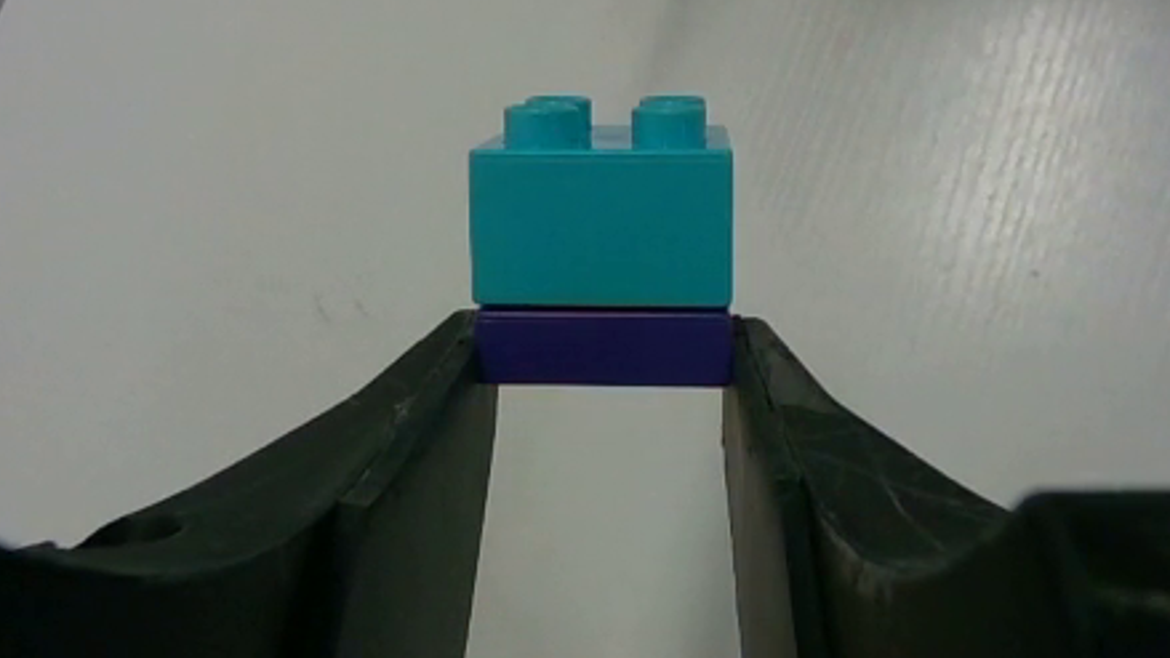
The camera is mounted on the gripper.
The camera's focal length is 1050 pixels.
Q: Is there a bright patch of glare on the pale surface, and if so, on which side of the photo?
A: Yes, on the right side
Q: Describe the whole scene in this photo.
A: Two dark gripper fingers reach in from the bottom of the photo and hold a dark purple block between their tips. A teal toy brick with round studs sits on top of the purple block. Behind them is a plain, pale grey surface with a few faint marks and a shiny patch.
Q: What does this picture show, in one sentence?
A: A dark gripper is holding a small stack of toy bricks, teal above dark purple, over a pale grey surface.
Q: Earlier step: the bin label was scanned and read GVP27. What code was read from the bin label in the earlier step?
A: The bin label read GVP27.
